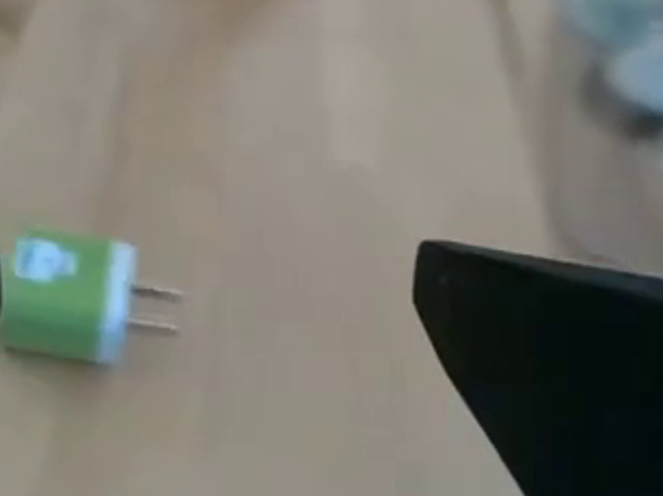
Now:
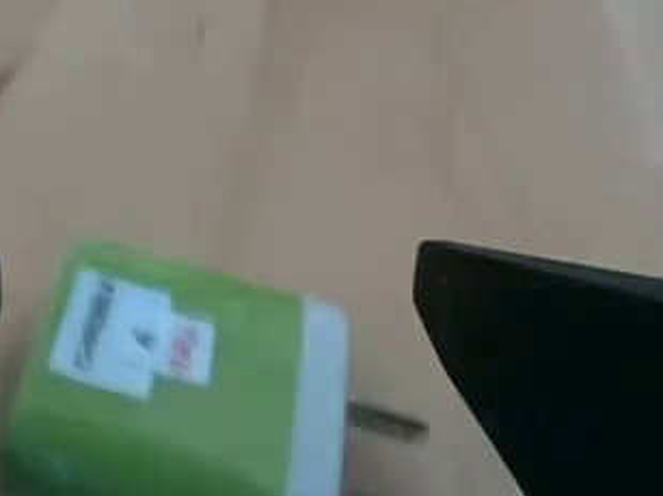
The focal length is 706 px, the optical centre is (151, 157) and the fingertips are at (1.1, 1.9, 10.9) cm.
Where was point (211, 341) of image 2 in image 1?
[76, 260]
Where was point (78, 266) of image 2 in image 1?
[20, 235]
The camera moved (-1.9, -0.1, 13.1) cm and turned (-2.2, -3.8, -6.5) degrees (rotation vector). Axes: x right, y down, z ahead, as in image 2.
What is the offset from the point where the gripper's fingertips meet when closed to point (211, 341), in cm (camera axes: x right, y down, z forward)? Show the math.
Same point in image 1: (76, 260)
Lens distortion: small
Corrected for the turn = (76, 260) rotated by (2.2, 3.8, 6.5) degrees = (114, 226)
Parallax in y = 226 − 341 = -115 px
Pixels from centre = 226 − 157 = 69 px
Depth = (focal length × move down − pixels from centre × move ahead) / parallax = (706 × (-0.1) − 69 × 13.1) / (-115) = (-70.6 − 903.9) / (-115) = -974.5 / (-115) = 8.5 cm
Right of the camera = (x − centre x) × depth / focal length = (211 − 151) × 8.5 / 706 = 0.7 cm
Down from the camera = (y − centre y) × depth / focal length = (341 − 157) × 8.5 / 706 = 2.2 cm
Offset = (right, down, depth) − fingertips = (0.7, 2.2, 8.5) − (1.1, 1.9, 10.9) = (-0.4, 0.3, -2.4) cm
Would closing now pinch that exact spot? yes
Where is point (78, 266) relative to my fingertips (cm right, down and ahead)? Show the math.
Same point in image 1: (20, 235)
Lens distortion: small
Corrected for the turn = (20, 235) rotated by (2.2, 3.8, 6.5) degrees = (62, 195)
Parallax in y = 195 − 266 = -71 px
Pixels from centre = 195 − 157 = 38 px
Depth = (focal length × move down − pixels from centre × move ahead) / parallax = (706 × (-0.1) − 38 × 13.1) / (-71) = (-70.6 − 497.8) / (-71) = -568.4 / (-71) = 8.0 cm
Right of the camera = (x − centre x) × depth / focal length = (78 − 151) × 8.0 / 706 = -0.8 cm
Down from the camera = (y − centre y) × depth / focal length = (266 − 157) × 8.0 / 706 = 1.2 cm
Offset = (right, down, depth) − fingertips = (-0.8, 1.2, 8.0) − (1.1, 1.9, 10.9) = (-1.9, -0.7, -2.9) cm
Would closing now pinch that exact spot? maybe
